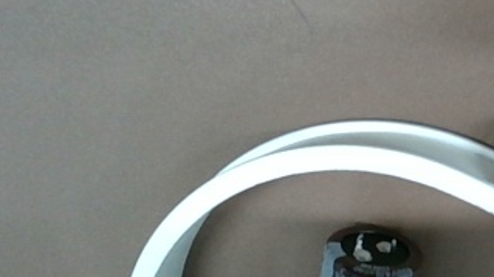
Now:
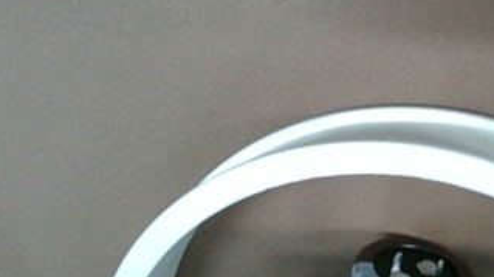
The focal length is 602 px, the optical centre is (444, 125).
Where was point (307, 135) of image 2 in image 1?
[288, 144]
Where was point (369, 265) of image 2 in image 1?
[337, 244]
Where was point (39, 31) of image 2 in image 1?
[78, 69]
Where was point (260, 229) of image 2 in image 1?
[253, 222]
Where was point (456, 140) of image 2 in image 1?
[400, 143]
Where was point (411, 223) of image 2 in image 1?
[373, 213]
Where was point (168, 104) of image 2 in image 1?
[179, 124]
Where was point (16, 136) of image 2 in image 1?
[57, 153]
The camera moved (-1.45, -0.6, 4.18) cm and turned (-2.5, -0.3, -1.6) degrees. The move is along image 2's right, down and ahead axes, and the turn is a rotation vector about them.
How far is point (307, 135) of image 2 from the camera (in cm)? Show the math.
Match in image 1: (288, 144)
Lens distortion: small
Without the rotation = (288, 144) rotated by (2.5, 0.3, 1.6) degrees = (291, 113)
Shift in y = 113 - 135 = -22 px
Pixels from centre = 113 - 125 = -12 px
Depth = (focal length · move down - pixels from centre · move ahead) / shift = (602 · (-0.6) - (-12) · 4.18) / (-22) = (-361.2 - (-50.16)) / (-22) = -311.04 / (-22) = 14.1 cm
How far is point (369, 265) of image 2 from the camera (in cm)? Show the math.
Match in image 1: (337, 244)
Lens distortion: small
Without the rotation = (337, 244) rotated by (2.5, 0.3, 1.6) degrees = (338, 214)
Shift in y = 214 - 265 = -51 px
Pixels from centre = 214 - 125 = 89 px
Depth = (focal length · move down - pixels from centre · move ahead) / shift = (602 · (-0.6) - 89 · 4.18) / (-51) = (-361.2 - 372.02) / (-51) = -733.22 / (-51) = 14.4 cm
